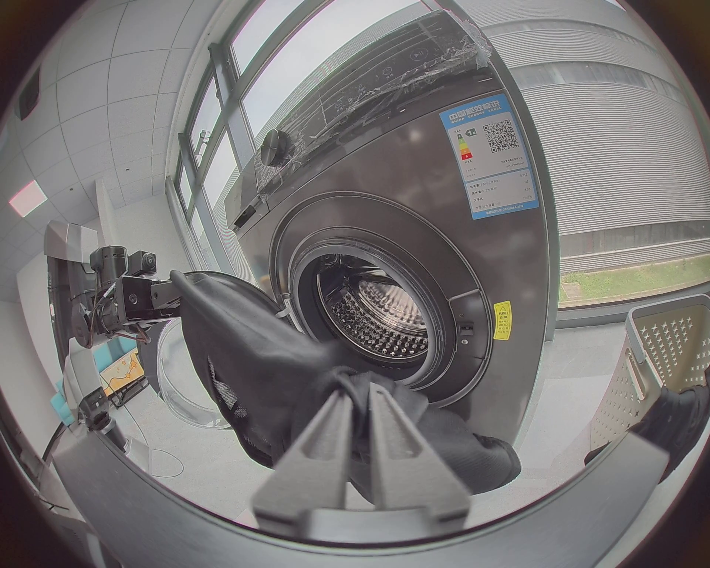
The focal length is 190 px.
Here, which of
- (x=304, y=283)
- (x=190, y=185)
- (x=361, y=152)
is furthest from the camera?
(x=190, y=185)

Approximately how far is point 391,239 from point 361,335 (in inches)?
13.66

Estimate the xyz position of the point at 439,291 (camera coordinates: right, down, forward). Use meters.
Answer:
(0.108, 0.011, 0.237)

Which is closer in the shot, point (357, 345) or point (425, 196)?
point (425, 196)

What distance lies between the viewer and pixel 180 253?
2505mm

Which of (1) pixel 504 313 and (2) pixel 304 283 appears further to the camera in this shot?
(2) pixel 304 283

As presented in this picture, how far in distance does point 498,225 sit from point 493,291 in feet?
0.242

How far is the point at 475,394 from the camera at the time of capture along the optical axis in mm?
256

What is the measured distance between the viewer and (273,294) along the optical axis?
470 mm

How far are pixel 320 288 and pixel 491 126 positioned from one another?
1.470ft

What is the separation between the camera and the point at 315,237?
31.0cm

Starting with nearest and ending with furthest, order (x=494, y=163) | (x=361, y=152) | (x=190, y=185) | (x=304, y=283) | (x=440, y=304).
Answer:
(x=494, y=163) < (x=361, y=152) < (x=440, y=304) < (x=304, y=283) < (x=190, y=185)

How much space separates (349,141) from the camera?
196 mm

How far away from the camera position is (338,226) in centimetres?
27.5

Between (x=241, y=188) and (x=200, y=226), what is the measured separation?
9.599 feet

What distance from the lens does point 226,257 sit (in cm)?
222.4

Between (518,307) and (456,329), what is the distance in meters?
0.089

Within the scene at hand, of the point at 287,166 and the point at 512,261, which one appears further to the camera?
the point at 287,166

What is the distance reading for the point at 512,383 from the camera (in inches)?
8.30

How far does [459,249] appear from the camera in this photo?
19.3cm

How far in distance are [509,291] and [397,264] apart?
0.460 feet

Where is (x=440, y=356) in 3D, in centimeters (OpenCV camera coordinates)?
(13.1, 11.4, 27.3)

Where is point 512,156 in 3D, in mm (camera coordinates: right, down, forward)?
(142, -115, 123)
